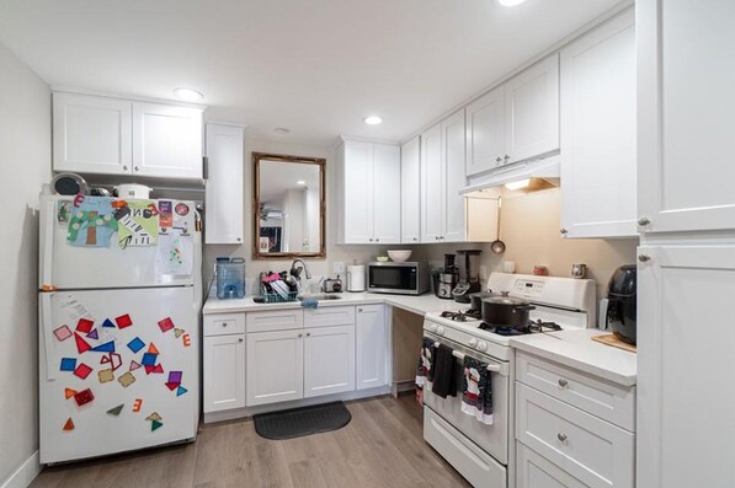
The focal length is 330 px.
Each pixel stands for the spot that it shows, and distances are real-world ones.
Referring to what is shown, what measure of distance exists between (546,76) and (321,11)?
1256 millimetres

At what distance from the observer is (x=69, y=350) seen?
1.94 m

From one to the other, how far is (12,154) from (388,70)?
2.17m

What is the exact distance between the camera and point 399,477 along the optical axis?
1943 mm

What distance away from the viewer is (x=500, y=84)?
7.10 ft

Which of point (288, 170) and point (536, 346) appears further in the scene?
point (288, 170)

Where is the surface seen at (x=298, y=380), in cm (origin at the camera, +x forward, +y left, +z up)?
(269, 57, -112)

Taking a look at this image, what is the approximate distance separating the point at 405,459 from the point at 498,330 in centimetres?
108

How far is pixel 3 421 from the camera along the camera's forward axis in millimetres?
1683

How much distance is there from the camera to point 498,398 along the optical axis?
1.68 metres

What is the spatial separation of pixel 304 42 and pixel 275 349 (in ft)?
7.02

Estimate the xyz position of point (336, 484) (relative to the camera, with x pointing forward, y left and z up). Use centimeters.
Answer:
(188, 18, -138)

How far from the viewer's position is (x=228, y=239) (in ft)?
9.40

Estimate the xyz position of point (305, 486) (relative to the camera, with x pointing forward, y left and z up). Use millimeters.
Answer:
(1866, 353, -1386)

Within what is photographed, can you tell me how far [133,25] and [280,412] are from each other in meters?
2.73

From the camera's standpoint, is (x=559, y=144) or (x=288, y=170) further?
(x=288, y=170)

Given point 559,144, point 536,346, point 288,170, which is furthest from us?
point 288,170

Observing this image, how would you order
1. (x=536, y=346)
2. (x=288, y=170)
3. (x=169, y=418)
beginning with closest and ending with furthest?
(x=536, y=346) < (x=169, y=418) < (x=288, y=170)

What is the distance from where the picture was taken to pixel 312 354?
2.74m

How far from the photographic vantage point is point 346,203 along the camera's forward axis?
3.22 m

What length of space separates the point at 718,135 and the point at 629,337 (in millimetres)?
914

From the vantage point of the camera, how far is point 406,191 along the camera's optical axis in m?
3.32

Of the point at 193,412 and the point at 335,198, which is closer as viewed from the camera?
the point at 193,412
